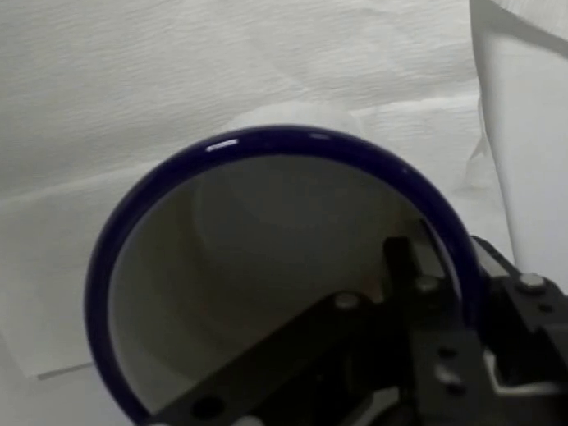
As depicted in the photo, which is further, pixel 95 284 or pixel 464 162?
pixel 464 162

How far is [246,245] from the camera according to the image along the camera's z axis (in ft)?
0.66

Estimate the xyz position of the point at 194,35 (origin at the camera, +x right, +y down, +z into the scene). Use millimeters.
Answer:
(-30, -61, 193)

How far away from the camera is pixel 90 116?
20.4 centimetres

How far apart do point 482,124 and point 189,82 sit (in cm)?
10.6

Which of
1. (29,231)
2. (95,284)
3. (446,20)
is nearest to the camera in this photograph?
(95,284)

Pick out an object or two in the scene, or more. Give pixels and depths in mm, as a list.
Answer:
- white cup [278,241]: 201 mm

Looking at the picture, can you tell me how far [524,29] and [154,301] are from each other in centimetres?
15.3

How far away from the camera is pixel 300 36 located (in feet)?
0.63

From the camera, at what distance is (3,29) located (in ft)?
0.65

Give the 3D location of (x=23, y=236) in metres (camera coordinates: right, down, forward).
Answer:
(-0.097, 0.009, 0.220)

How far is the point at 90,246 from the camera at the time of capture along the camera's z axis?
8.65 inches

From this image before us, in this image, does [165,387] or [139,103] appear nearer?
[165,387]

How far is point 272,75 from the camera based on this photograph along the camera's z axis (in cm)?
19.5

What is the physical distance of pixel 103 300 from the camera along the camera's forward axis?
0.497 ft

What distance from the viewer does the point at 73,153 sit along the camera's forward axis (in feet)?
0.68

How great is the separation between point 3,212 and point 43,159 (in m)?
0.03

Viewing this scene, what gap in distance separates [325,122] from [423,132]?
0.04 meters
